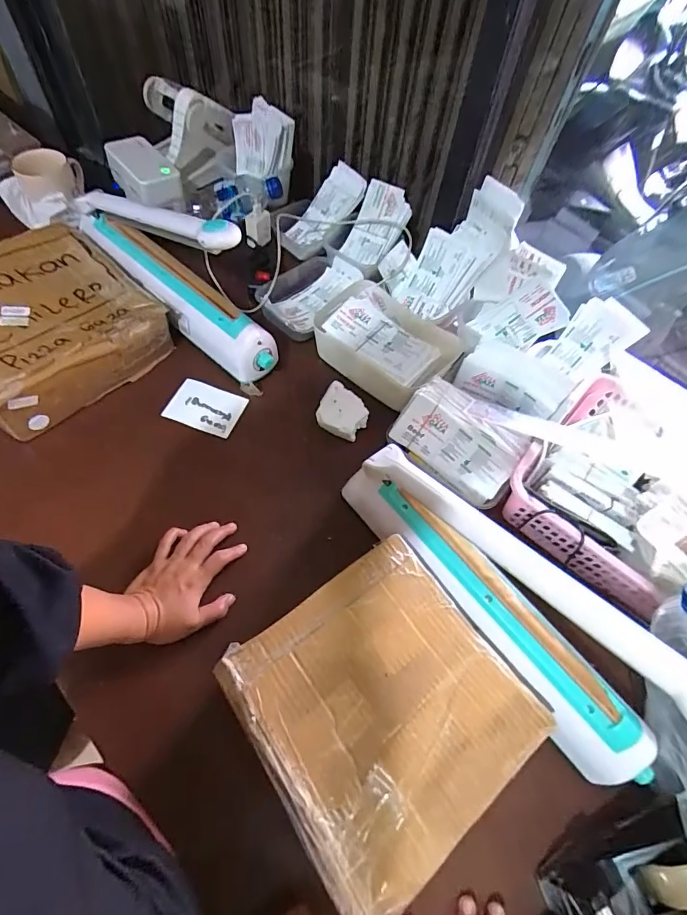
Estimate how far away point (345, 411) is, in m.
0.630
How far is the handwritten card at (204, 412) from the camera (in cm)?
65.7
